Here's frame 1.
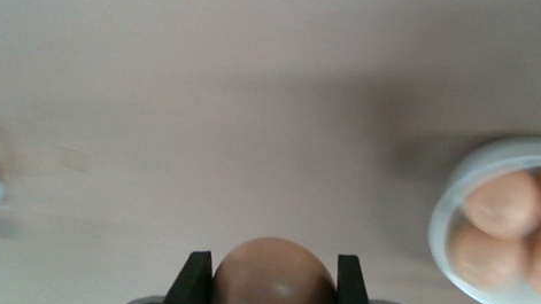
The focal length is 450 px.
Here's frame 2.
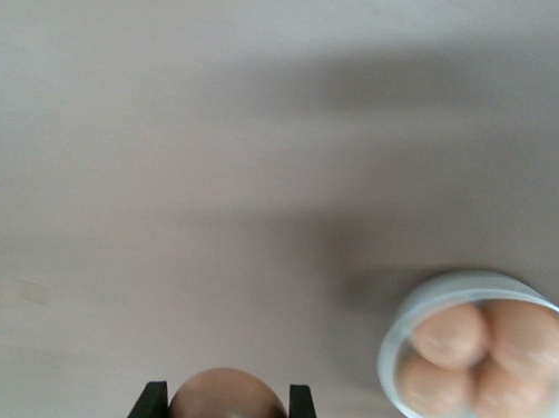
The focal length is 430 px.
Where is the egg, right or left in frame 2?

right

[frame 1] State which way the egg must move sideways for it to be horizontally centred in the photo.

left

